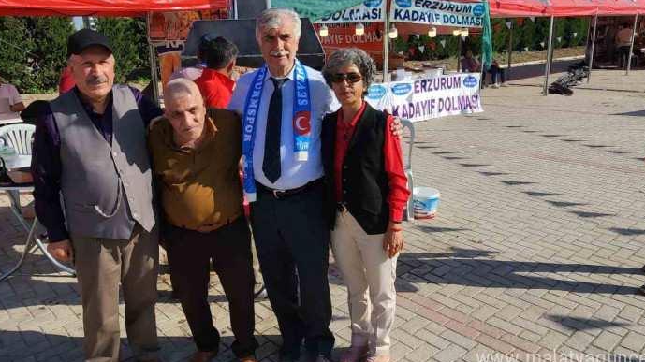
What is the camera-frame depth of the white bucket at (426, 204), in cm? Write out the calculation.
Edges: (426, 186), (426, 218)
True span across the line of sight ≈ 32.3 cm
Span in the image = 218 − 186 = 32 px
Focal length ≈ 510 px
Distance from the camera = focal length × true span ÷ span in the image = 510 × 32.3 ÷ 32 = 514.8 cm
